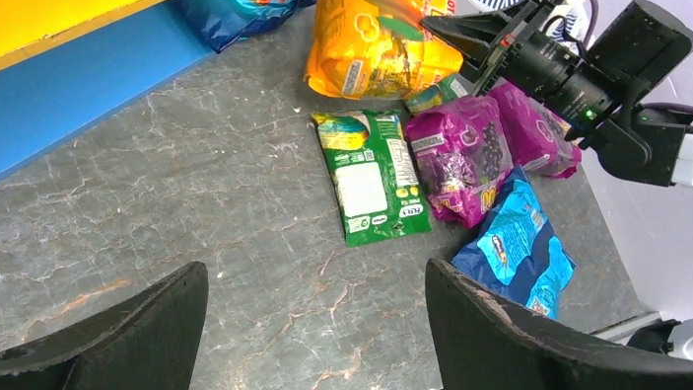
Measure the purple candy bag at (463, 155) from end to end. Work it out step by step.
Physical size ≈ 14.8 cm
Opposite edges: (446, 104), (484, 215)
Apparent size = √((484 − 446)² + (215 − 104)²) = 117 px
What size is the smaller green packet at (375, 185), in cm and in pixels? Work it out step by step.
Physical size ≈ 15.7 cm
Opposite edges: (356, 112), (390, 238)
Apparent size = √((390 − 356)² + (238 − 112)²) = 131 px
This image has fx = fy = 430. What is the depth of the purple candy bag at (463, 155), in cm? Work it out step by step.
Depth = focal length × physical size ÷ apparent size = 430 × 14.8 ÷ 117 = 54.4 cm
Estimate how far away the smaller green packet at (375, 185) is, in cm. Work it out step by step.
Depth = focal length × physical size ÷ apparent size = 430 × 15.7 ÷ 131 = 51.5 cm
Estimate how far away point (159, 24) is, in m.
0.450
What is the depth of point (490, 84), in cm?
46.1
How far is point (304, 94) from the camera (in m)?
0.529
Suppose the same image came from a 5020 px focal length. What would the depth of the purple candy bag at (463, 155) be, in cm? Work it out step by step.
Depth = focal length × physical size ÷ apparent size = 5020 × 14.8 ÷ 117 = 635.0 cm
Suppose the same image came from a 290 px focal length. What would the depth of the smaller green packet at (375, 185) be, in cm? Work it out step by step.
Depth = focal length × physical size ÷ apparent size = 290 × 15.7 ÷ 131 = 34.8 cm
